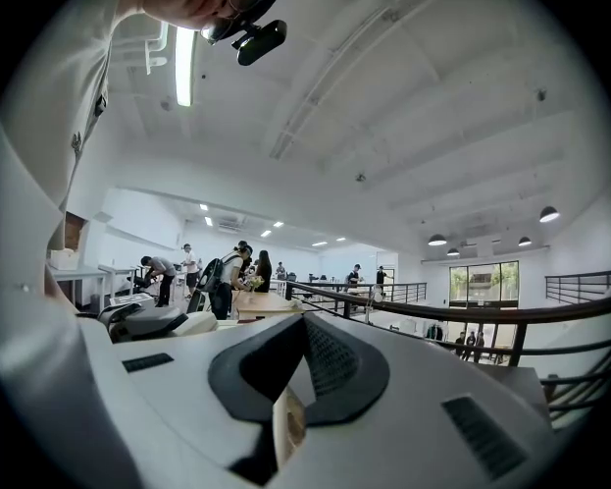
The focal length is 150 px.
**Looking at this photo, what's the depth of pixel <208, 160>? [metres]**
Around 2.31 metres.

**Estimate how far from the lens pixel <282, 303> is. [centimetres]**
That's 195 centimetres.

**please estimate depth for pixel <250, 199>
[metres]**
About 2.66 metres.

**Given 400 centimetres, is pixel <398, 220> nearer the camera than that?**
No

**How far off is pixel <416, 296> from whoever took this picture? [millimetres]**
The camera is 5349 millimetres from pixel <416, 296>.

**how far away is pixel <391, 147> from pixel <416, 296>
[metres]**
~5.94 metres

